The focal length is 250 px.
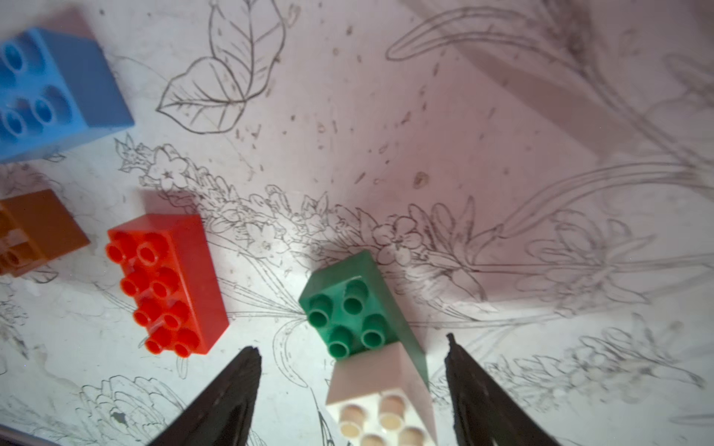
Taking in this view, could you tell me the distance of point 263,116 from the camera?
10.0cm

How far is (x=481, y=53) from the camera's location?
8.1 centimetres

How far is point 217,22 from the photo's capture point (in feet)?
0.298

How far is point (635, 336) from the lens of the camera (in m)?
0.106

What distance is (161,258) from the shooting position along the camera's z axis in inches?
4.16

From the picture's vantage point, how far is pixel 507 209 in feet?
0.317

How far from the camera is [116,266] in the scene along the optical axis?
14.3cm

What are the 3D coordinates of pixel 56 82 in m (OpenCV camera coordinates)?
(-0.104, -0.044, 0.088)

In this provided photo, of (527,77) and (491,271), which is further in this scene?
(491,271)

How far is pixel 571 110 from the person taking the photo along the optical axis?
0.271ft

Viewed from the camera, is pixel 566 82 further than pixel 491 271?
No

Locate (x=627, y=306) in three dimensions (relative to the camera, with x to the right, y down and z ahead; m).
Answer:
(0.113, 0.034, 0.102)

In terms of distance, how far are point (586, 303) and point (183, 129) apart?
18.3 centimetres

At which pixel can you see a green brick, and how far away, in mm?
[347, 308], 96 mm

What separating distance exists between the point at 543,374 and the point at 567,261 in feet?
0.189

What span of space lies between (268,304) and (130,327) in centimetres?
10.2

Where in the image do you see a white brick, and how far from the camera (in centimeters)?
[380,401], 8.8 centimeters

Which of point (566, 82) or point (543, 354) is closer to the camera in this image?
point (566, 82)
